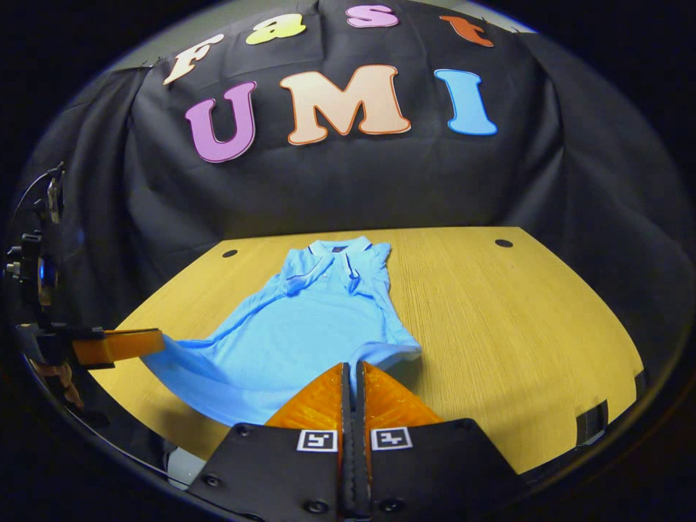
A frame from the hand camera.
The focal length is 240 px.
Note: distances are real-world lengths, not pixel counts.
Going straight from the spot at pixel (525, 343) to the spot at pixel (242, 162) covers 0.880 m.
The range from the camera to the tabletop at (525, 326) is 0.286 m.
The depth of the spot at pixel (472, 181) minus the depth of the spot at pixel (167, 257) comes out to -0.123 m.
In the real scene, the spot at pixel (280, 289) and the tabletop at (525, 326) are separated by 0.470 m, point to point.
